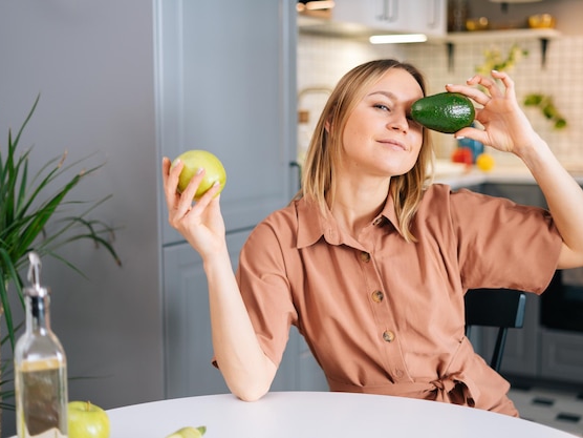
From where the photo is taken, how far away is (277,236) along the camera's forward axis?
5.78ft

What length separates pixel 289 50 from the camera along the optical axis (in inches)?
114

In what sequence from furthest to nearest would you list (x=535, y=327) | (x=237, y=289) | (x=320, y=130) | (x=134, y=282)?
1. (x=535, y=327)
2. (x=134, y=282)
3. (x=320, y=130)
4. (x=237, y=289)

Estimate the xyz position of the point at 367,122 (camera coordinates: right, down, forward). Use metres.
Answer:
(0.15, -0.19, 1.76)

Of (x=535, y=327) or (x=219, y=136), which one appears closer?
(x=219, y=136)

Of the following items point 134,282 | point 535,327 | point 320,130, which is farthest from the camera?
point 535,327

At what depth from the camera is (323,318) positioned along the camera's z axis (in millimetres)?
1741

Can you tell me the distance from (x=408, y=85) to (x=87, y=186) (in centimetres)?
107

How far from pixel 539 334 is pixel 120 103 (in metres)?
2.40

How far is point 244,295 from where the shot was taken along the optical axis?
5.54 feet

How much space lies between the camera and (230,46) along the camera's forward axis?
2.63m

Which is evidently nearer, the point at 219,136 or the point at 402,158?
the point at 402,158

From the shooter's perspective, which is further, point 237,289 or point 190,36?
point 190,36

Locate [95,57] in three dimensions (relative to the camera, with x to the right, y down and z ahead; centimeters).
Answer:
(-54, -44, 242)

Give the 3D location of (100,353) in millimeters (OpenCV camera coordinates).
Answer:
(-548, 385, 2529)

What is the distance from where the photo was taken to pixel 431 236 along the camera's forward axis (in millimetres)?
1803

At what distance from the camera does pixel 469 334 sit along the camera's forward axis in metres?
2.14

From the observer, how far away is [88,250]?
248cm

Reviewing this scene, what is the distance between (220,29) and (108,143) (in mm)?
482

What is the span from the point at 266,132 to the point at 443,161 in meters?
2.33

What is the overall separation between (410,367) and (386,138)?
0.45m

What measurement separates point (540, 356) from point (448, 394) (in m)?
2.39

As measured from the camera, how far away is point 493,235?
1795 millimetres
